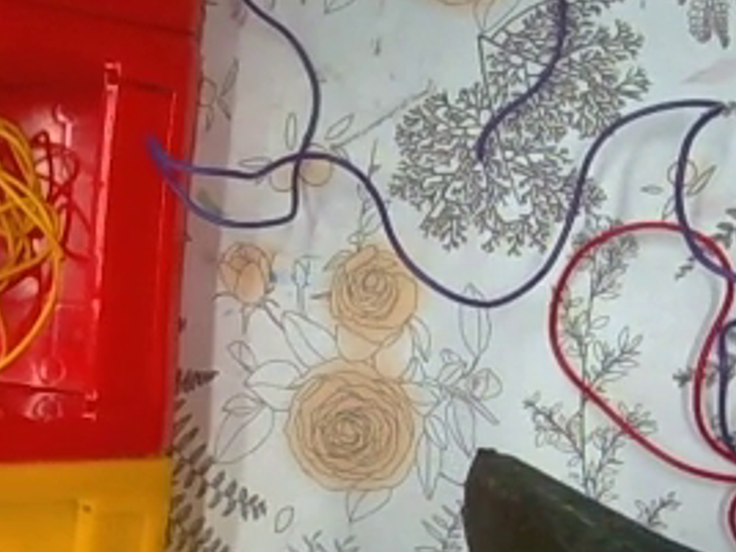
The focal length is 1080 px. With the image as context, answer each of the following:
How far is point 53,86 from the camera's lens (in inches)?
13.11

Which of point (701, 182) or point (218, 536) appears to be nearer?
point (701, 182)

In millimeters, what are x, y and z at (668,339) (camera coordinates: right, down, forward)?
(81, 18, 316)

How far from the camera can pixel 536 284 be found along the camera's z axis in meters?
0.32

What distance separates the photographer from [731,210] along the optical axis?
12.36 inches

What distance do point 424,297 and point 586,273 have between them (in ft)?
0.15

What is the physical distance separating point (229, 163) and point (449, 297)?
7.9 centimetres

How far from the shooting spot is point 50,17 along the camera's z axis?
277 millimetres

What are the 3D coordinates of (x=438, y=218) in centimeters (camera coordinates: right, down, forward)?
(1.9, -1.6, 32.6)

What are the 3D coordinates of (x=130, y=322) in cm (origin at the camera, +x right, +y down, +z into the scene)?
(-6.7, 1.3, 30.0)

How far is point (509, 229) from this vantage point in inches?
12.72

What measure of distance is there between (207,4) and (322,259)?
87 millimetres

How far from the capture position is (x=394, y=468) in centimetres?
32.7

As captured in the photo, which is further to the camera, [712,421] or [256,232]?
[256,232]

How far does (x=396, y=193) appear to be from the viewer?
328 mm

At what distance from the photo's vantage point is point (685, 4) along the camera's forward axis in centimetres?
31.6

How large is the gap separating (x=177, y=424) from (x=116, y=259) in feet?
0.22

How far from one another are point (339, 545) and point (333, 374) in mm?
52

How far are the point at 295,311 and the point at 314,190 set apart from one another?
0.122ft

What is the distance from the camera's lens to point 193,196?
337 mm

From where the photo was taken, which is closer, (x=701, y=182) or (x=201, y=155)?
(x=701, y=182)
